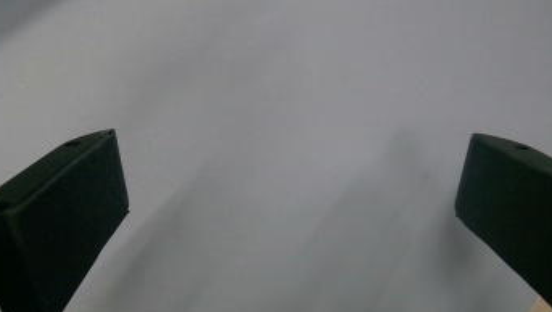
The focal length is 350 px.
How far does the spot at 18,193 lie from the point of view of this shot?
A) 13 cm
B) 6 cm
C) 3 cm
D) 27 cm

B

For this image, determine the depth of the spot at 456,180.
A) 12 cm
B) 53 cm
C) 25 cm
D) 112 cm

A

What is the direct line distance between the spot at 395,98 and the spot at 483,176?
A) 3 cm
B) 10 cm
C) 2 cm
D) 5 cm

D

